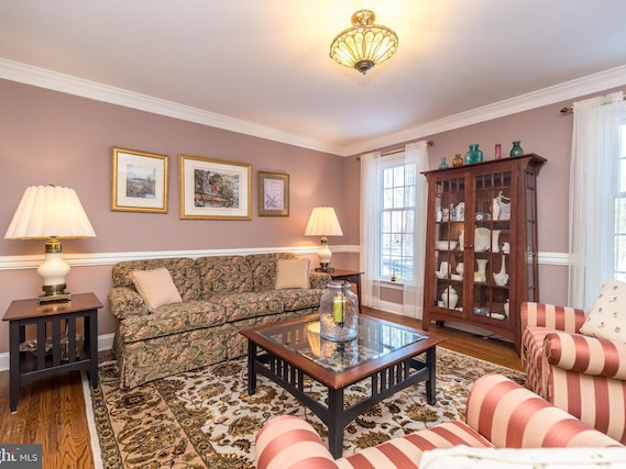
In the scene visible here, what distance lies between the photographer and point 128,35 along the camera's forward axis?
2.19 metres

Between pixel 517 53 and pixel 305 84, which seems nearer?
pixel 517 53

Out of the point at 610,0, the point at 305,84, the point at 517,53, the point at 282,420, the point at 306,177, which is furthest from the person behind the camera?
the point at 306,177

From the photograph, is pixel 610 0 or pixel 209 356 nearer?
pixel 610 0

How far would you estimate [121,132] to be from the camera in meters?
3.08

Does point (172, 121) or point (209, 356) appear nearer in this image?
point (209, 356)

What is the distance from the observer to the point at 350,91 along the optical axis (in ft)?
9.87

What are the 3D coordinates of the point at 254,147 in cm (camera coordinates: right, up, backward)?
(-74, 111, -400)

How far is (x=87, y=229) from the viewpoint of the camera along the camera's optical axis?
7.88 feet

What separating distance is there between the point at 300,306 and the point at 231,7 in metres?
2.53

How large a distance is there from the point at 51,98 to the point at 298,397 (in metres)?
3.19

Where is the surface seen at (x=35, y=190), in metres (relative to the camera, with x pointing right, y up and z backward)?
(-2.00, 0.32, -2.29)

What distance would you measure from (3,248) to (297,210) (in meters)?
3.00

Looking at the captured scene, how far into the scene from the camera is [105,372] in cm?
251

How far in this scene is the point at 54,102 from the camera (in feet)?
9.04

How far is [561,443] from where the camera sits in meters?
0.79

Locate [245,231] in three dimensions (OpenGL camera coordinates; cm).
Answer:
(-84, 4, -395)

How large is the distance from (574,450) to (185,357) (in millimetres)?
2560

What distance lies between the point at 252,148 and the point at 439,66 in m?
2.32

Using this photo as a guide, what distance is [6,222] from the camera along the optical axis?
102 inches

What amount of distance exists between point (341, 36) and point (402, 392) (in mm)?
2351

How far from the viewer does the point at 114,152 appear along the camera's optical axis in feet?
9.93

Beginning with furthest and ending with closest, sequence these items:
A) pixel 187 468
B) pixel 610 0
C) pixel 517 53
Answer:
pixel 517 53 > pixel 610 0 > pixel 187 468
